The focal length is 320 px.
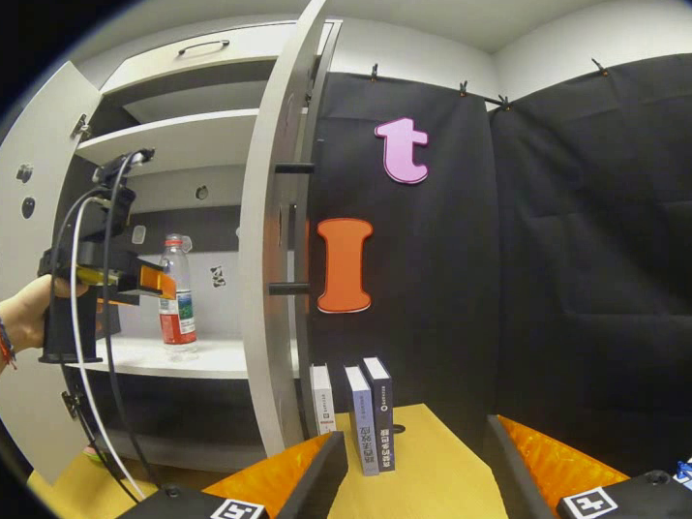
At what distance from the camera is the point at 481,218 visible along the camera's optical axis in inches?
40.32

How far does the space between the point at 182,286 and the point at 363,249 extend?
1.932 ft

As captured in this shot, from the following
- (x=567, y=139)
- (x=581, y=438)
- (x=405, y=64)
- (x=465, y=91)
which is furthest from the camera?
(x=405, y=64)

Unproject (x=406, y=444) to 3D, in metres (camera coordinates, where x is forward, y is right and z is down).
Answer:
(0.666, 0.141, 0.553)

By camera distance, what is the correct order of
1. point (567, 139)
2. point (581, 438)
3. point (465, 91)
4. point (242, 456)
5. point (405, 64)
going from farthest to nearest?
point (405, 64)
point (465, 91)
point (567, 139)
point (581, 438)
point (242, 456)

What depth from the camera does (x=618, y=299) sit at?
23.96 inches

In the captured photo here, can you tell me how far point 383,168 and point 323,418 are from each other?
0.847m

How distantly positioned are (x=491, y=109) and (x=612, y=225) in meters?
0.798

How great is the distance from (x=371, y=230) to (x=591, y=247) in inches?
27.41

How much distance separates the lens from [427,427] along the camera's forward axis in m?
0.759

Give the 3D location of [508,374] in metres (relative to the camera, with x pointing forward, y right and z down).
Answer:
(0.940, 0.587, 0.473)

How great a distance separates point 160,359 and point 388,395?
446 mm

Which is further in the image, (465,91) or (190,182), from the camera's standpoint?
(465,91)

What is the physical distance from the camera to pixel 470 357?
97.7 cm

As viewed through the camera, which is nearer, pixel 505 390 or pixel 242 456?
pixel 242 456

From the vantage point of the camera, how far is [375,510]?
15.87 inches

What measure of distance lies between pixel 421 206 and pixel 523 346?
65.7cm

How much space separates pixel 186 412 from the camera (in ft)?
2.029

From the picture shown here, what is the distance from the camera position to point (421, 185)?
1.003 m

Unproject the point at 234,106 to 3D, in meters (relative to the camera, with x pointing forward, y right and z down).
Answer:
(0.664, -0.302, -0.446)

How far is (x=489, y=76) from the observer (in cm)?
174.5

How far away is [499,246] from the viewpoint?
1041 mm

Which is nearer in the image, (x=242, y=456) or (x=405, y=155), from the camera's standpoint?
(x=242, y=456)
